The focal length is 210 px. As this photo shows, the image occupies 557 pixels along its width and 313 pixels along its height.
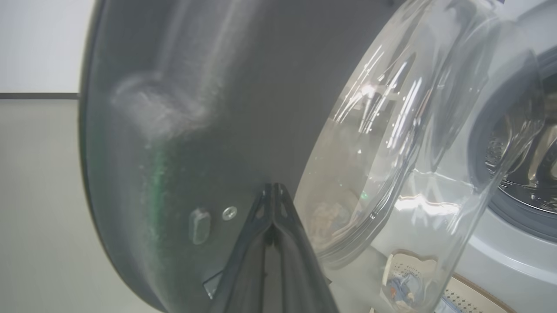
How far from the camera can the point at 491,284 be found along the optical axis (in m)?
0.406

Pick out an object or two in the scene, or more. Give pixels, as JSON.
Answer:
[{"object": "door", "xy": [196, 87]}]
